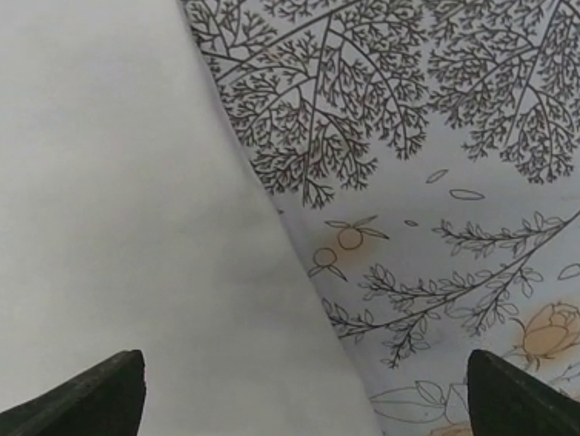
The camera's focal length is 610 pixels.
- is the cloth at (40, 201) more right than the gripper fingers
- Nope
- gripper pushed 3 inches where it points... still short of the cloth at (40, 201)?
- Nope
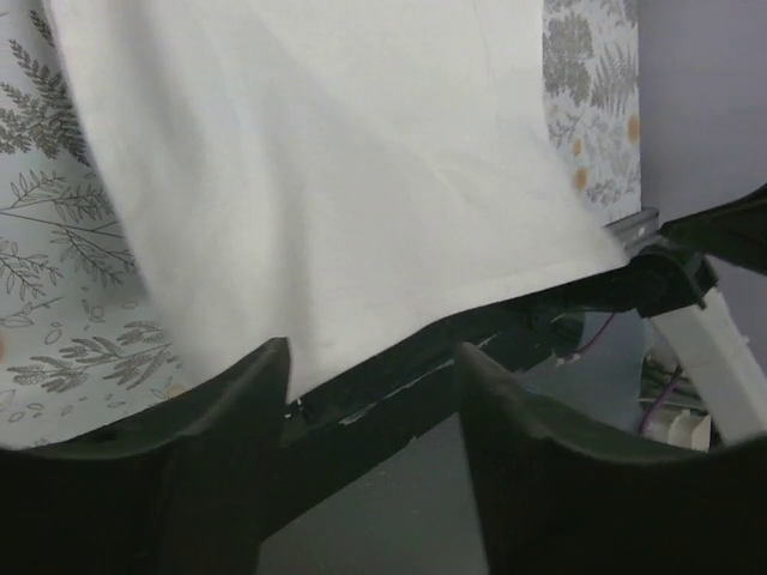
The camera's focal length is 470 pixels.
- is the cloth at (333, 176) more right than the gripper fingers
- Nope
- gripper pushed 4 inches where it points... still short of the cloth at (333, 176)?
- Yep
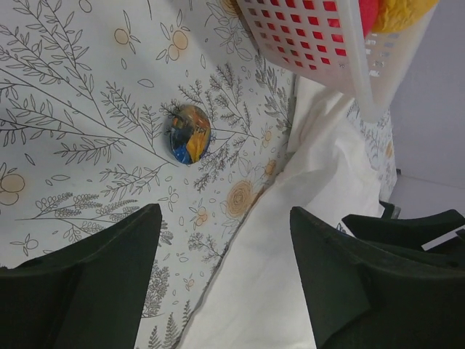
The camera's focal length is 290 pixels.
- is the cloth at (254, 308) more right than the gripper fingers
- Yep
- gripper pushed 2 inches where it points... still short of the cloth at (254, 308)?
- Nope
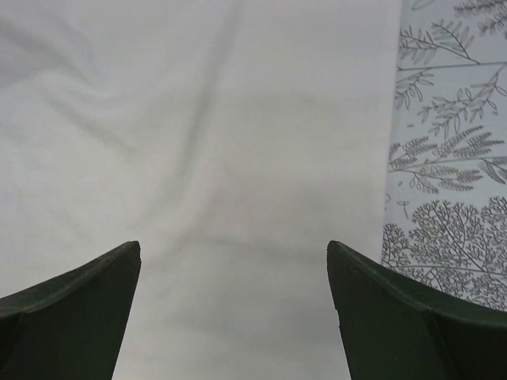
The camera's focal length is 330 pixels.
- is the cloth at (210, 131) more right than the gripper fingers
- Nope
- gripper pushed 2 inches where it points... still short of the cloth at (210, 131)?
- Yep
